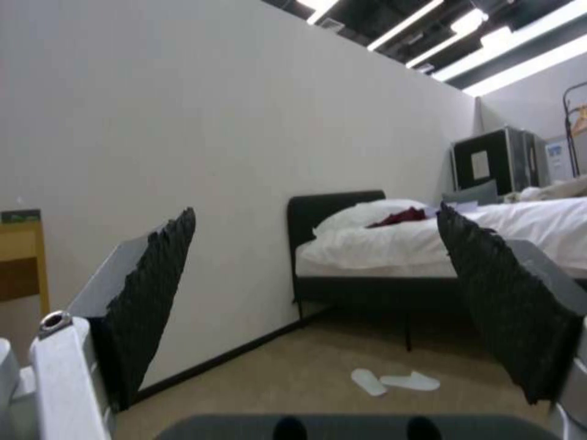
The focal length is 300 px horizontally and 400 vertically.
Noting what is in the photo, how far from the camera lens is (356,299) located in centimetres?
192.1

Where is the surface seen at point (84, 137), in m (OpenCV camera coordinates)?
(-1.105, -0.331, 1.570)

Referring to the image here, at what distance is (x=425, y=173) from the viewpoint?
389.3cm

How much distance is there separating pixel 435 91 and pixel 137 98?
394.5 cm

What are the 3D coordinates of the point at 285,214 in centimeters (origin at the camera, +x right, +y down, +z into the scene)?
(-7.0, -3.8, 238.8)

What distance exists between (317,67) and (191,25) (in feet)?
3.814

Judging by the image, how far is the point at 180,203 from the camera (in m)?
1.860

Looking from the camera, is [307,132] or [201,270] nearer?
[201,270]

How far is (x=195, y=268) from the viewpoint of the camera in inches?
74.98

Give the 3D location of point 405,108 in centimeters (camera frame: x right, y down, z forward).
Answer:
(136.8, -104.3, 367.7)

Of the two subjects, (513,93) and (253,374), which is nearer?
(253,374)

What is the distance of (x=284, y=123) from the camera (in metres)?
2.444

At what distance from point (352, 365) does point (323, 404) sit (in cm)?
35.4

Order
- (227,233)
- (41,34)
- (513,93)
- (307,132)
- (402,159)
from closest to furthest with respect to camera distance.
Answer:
(41,34)
(227,233)
(307,132)
(402,159)
(513,93)

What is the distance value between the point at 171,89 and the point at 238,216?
0.748 m

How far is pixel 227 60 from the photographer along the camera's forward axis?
2.148 metres

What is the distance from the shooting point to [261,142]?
2293 millimetres

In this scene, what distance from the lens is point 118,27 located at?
1704 mm

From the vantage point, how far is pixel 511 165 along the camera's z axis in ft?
12.743

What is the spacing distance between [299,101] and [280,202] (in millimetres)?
711

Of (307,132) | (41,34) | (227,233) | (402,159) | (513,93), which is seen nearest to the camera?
(41,34)

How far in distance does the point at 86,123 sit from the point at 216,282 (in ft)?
3.262

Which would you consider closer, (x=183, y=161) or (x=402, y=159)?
(x=183, y=161)
